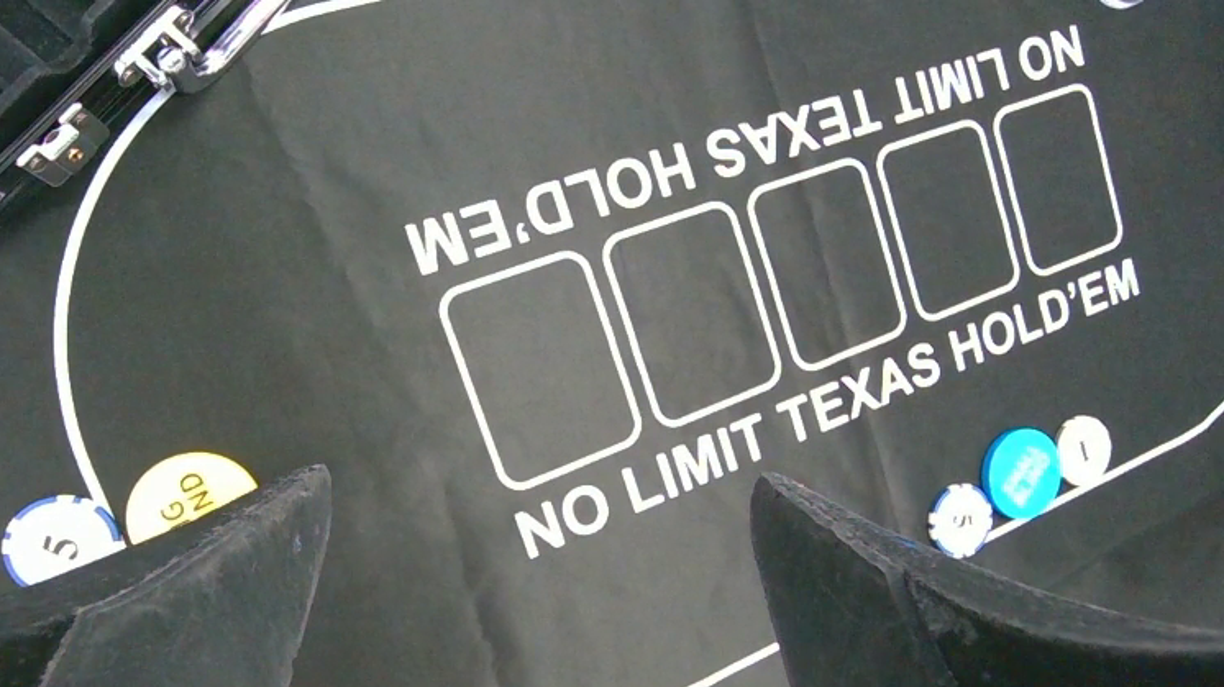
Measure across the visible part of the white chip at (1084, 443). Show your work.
Real span ~ 4.0 cm
Edges: (1084, 415), (1084, 486)
Span in the image = 486 - 415 = 71 px
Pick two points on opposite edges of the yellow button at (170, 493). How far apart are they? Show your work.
Real span ~ 4.5 cm
Edges: (126, 513), (237, 463)
Span in the image = sqrt((237 - 126)**2 + (513 - 463)**2) = 122 px
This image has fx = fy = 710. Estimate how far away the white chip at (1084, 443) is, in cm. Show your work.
Depth = focal length * real span / span in the image = 710 * 4.0 / 71 = 40.0 cm
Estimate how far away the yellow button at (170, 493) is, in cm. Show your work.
Depth = focal length * real span / span in the image = 710 * 4.5 / 122 = 26.2 cm
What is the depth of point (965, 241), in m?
0.38
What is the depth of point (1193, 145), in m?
0.41
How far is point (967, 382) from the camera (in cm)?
37.9
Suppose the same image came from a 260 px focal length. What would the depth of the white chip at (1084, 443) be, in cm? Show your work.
Depth = focal length * real span / span in the image = 260 * 4.0 / 71 = 14.6 cm
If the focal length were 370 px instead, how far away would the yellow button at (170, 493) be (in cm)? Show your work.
Depth = focal length * real span / span in the image = 370 * 4.5 / 122 = 13.6 cm
